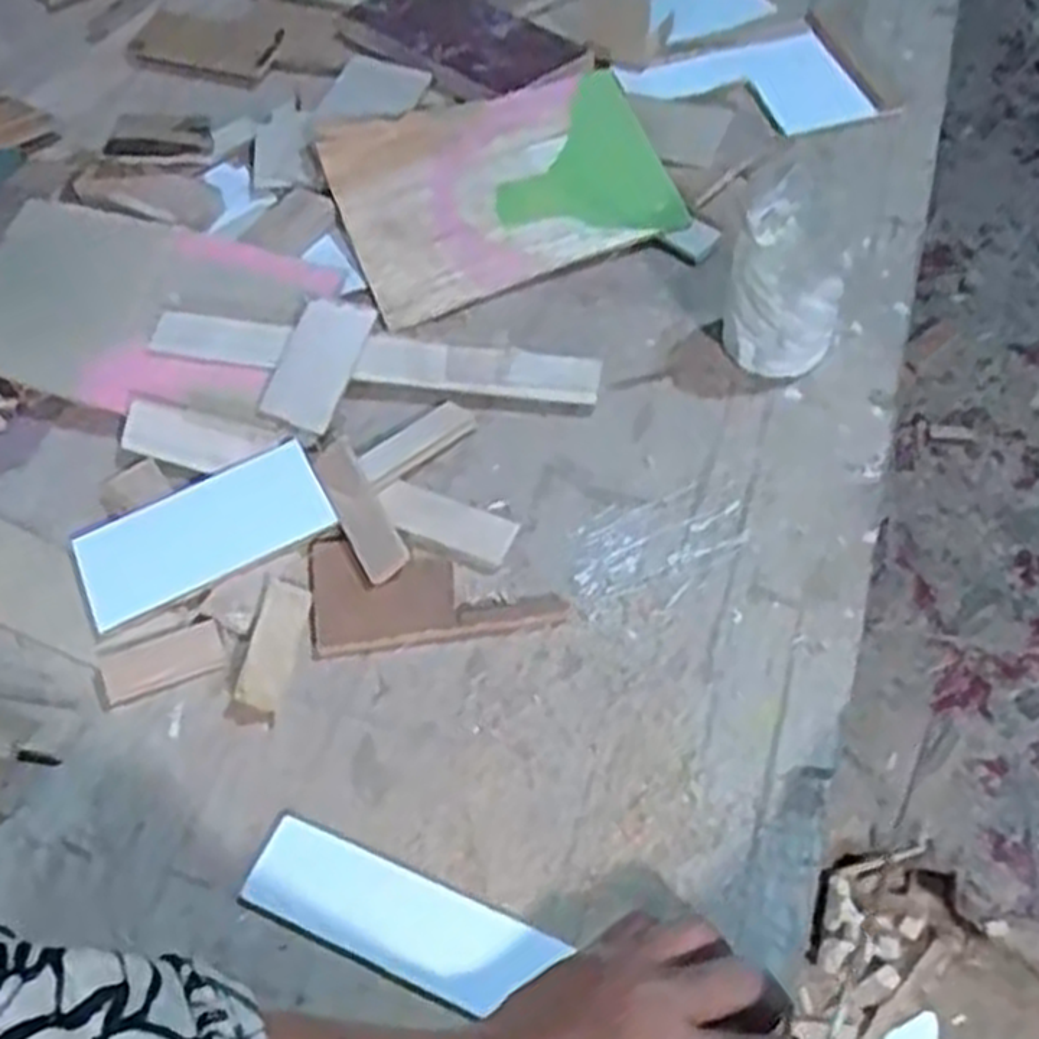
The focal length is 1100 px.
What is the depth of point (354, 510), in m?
0.607
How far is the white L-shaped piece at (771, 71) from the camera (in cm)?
82.2
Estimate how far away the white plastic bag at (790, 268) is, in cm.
66.1
